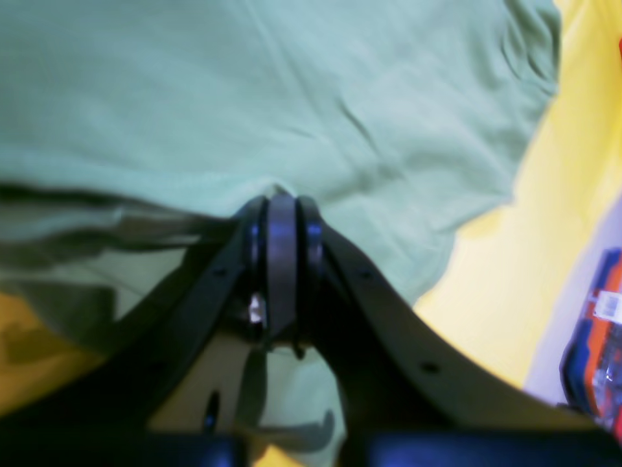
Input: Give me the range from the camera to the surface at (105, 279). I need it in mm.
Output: 113mm
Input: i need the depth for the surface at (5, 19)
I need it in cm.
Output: 10cm
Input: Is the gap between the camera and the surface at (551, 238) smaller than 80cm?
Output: Yes
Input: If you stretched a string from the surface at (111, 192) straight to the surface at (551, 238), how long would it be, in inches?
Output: 16in
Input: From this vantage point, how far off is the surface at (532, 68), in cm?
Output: 30cm
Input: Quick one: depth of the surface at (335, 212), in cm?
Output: 19cm
